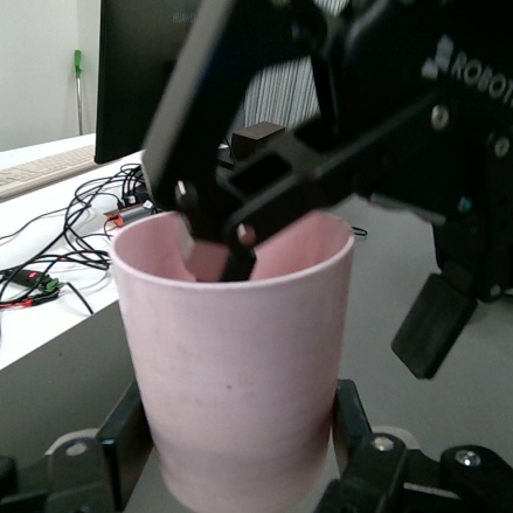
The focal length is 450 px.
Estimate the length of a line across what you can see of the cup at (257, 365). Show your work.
Actual size ≈ 5.4 cm
Edge pixels: (134, 366), (338, 365)
Size in pixels = sqrt((338 - 134)^2 + (366 - 365)^2) = 204 px
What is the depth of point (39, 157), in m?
1.231
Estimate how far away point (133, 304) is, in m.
0.107
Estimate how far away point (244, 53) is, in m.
0.113
